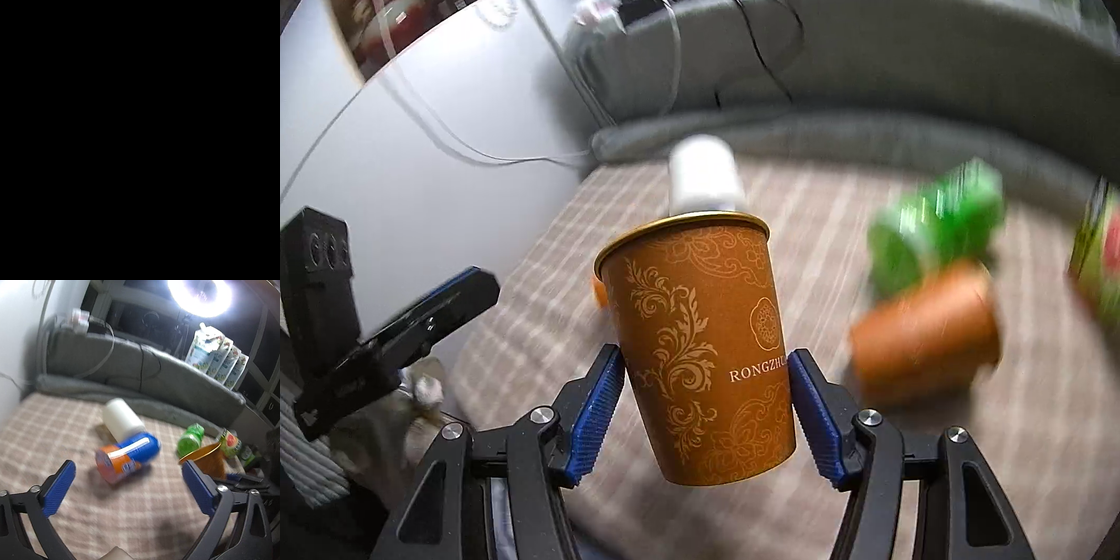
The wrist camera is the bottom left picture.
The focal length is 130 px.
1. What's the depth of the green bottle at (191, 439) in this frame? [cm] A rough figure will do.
31 cm or so.
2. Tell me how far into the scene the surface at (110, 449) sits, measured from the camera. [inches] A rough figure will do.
8 in.
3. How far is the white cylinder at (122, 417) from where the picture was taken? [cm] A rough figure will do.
Close to 27 cm.
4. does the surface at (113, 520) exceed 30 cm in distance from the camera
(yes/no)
No
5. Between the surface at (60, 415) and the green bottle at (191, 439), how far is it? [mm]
Around 332 mm.
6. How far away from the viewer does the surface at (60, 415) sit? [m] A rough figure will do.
Close to 0.29 m.
